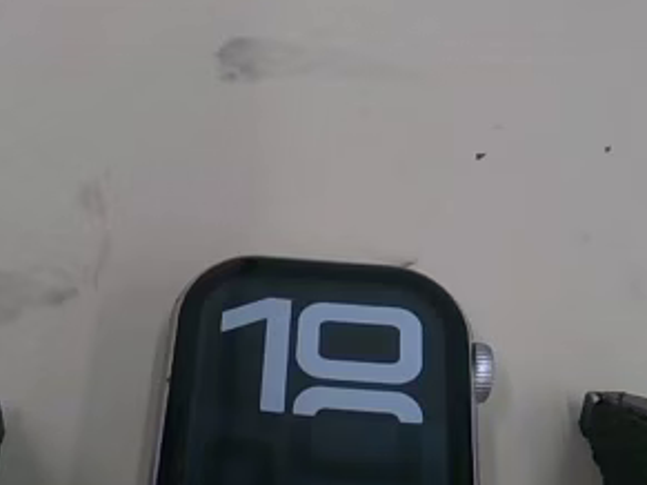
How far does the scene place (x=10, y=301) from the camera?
0.346ft

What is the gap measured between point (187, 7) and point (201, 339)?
0.061 m

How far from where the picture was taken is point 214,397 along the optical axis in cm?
9.6

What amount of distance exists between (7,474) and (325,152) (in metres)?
0.061

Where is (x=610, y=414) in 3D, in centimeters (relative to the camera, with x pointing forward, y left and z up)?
(9.8, -3.1, -1.9)

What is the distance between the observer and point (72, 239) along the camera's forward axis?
112mm

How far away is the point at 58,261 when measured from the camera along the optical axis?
0.359 ft

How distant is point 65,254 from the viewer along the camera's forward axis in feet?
0.361

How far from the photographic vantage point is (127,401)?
9.9 centimetres

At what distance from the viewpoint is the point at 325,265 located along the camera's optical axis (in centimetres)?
10.8

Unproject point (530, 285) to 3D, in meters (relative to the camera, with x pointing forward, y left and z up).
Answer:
(0.114, -0.025, -0.006)

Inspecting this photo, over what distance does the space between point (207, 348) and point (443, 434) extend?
28 millimetres

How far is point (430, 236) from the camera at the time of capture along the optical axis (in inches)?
4.60

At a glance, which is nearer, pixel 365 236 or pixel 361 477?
pixel 361 477

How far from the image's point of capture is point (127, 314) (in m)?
0.106

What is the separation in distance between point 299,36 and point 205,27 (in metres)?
0.014

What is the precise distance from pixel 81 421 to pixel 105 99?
0.165ft

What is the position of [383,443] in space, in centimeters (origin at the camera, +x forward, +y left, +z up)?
(9.4, -0.6, -2.2)
